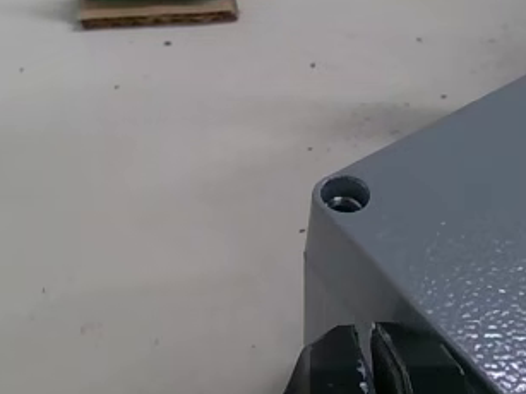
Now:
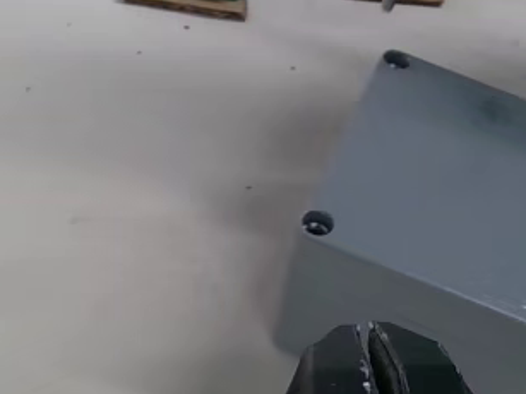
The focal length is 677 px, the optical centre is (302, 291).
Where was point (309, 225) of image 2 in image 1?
moved
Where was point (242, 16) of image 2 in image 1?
[233, 14]
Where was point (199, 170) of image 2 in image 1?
[224, 225]
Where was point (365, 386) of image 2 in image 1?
on the gripper
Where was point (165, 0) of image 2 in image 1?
[133, 15]
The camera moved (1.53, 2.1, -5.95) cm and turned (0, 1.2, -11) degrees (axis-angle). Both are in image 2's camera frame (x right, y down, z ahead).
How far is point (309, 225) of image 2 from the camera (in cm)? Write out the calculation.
Match in image 1: it moved, so can't triangulate
Depth by eye ≈ 15.5 cm
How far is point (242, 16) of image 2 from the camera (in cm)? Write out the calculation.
Match in image 1: (233, 14)
Lens distortion: small
With the camera's turn undone = (233, 14) rotated by (0, -1.2, 11) degrees = (273, 4)
Disparity in x = 273 − 242 = 31 px
Pixels from centre = 273 − 302 = -29 px
Depth = (focal length × move right − pixels from centre × move ahead) ÷ disparity = (677 × 1.53 − (-29) × (-5.95)) ÷ 31 = (1035.81 − 172.55) ÷ 31 = 863.26 ÷ 31 = 27.8 cm
